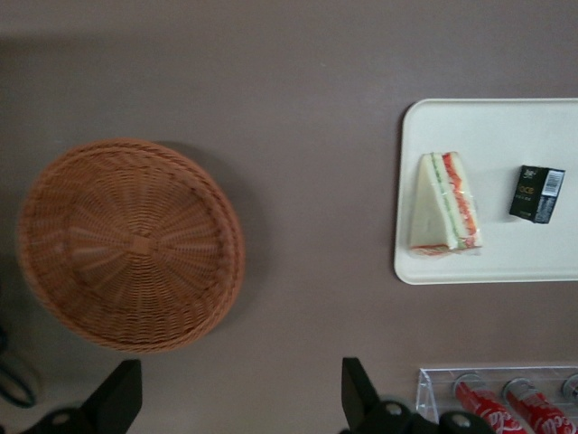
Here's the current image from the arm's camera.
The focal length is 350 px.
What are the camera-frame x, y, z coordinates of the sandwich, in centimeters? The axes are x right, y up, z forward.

[20.0, 2.2, 46.0]

